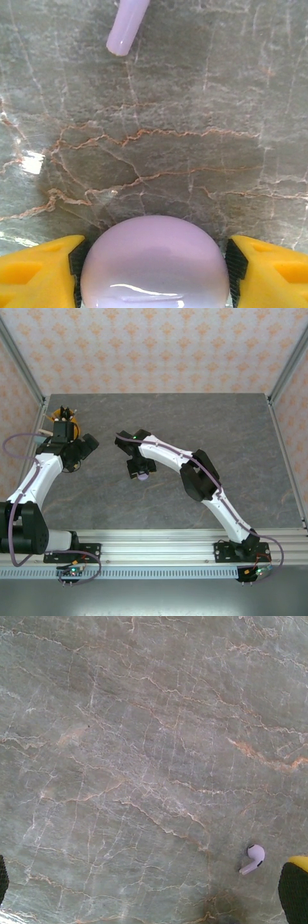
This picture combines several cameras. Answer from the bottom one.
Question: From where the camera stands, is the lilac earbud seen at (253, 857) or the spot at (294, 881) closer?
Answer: the spot at (294, 881)

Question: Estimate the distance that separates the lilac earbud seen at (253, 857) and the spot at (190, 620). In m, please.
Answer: about 0.23 m

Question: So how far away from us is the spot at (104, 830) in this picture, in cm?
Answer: about 22 cm

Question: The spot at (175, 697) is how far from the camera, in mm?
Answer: about 235 mm

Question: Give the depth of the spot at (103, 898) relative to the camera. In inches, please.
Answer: about 9 in

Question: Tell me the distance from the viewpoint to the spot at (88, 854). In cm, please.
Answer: about 21 cm

